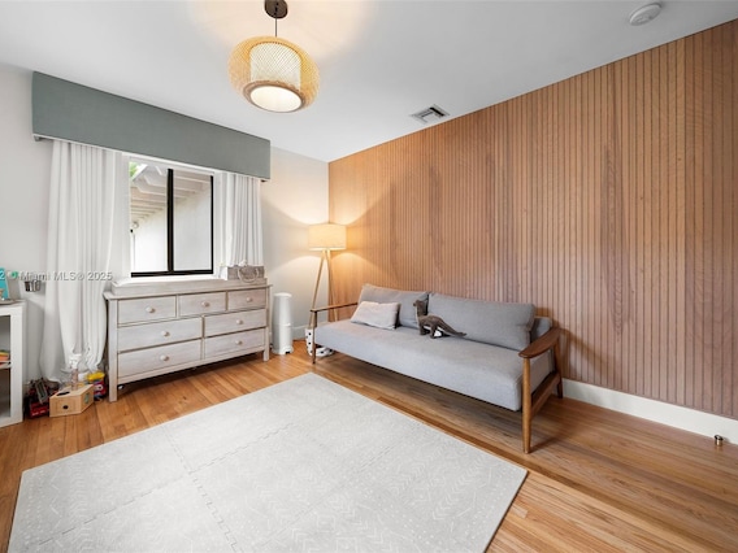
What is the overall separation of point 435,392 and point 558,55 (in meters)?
2.81

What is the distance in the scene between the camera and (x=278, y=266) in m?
4.10

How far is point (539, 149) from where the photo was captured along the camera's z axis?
2.69 m

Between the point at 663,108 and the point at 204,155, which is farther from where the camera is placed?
the point at 204,155

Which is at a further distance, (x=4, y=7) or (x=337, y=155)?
(x=337, y=155)

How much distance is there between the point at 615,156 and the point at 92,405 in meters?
4.56

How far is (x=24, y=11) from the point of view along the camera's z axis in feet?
5.63

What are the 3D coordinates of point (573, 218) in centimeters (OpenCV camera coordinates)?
(169, -48, 255)

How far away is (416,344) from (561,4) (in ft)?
7.98

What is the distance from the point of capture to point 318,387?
2.74m

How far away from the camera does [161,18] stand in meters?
1.80

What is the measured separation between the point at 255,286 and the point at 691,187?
147 inches

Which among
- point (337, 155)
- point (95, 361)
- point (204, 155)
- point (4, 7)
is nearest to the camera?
point (4, 7)

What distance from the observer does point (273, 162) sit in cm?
396

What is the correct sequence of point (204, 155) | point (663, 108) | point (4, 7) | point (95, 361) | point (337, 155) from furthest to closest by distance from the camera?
point (337, 155), point (204, 155), point (95, 361), point (663, 108), point (4, 7)

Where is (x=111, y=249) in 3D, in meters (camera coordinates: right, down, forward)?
(-2.36, -0.24, 2.68)

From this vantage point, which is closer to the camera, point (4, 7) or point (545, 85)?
point (4, 7)

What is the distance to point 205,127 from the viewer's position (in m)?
3.18

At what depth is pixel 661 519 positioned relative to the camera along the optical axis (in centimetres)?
141

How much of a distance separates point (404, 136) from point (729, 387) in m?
3.46

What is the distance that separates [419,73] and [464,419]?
270 cm

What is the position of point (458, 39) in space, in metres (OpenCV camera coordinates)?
(0.59, -1.58, 2.03)

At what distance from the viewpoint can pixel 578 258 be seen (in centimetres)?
253
